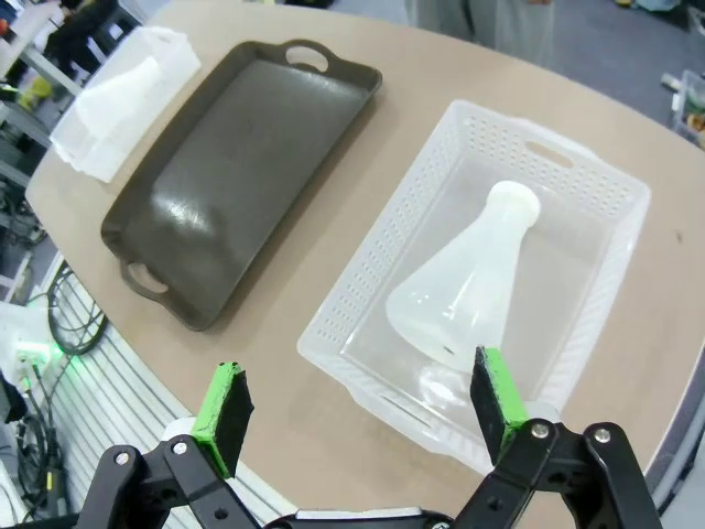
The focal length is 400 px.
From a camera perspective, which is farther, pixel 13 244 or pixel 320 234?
pixel 13 244

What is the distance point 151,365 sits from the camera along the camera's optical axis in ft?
1.513

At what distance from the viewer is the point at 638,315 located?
330 mm

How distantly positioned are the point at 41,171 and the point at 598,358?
3.504ft

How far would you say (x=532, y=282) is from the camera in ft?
1.216

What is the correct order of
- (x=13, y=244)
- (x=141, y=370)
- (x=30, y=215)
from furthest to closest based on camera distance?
(x=13, y=244) > (x=30, y=215) > (x=141, y=370)

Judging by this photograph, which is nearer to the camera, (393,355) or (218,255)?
(393,355)

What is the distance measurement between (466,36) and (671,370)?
84.7 centimetres

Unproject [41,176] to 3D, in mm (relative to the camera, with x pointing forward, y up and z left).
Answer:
(687, 218, 706)

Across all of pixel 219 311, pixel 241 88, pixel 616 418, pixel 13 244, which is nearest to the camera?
pixel 616 418

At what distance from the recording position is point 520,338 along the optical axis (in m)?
0.359

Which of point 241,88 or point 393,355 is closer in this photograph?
point 393,355

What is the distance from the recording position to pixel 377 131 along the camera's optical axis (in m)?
0.469

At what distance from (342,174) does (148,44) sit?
1.870 feet

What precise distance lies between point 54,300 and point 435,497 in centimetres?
87.2

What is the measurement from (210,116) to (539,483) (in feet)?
2.006

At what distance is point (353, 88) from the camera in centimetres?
49.6

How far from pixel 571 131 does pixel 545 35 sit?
0.531m

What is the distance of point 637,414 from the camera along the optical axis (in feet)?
0.997

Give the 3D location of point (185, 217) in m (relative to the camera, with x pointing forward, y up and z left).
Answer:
(0.505, 0.075, 0.228)

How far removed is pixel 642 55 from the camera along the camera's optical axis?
126.7cm

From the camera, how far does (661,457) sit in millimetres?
863

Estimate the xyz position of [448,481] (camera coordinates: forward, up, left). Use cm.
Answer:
(34.0, -19.8, -9.0)
